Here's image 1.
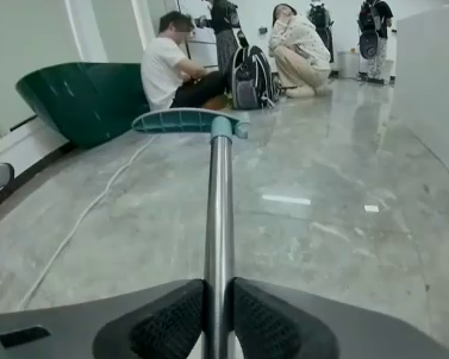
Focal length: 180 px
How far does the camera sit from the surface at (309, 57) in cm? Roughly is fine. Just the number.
120

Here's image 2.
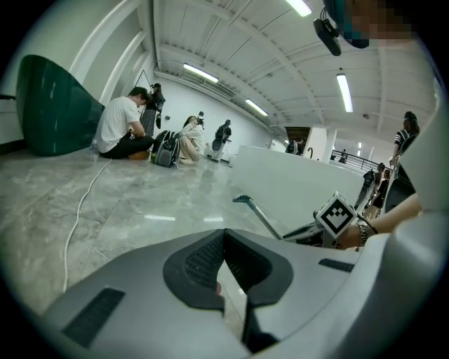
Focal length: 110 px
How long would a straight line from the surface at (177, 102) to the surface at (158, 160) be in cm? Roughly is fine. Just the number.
366

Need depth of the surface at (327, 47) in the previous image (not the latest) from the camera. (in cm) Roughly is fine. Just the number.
245

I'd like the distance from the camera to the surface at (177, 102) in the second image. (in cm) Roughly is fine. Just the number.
335

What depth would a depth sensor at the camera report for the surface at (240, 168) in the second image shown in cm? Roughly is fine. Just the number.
144

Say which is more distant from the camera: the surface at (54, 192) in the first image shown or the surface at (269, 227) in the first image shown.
surface at (54, 192) in the first image shown

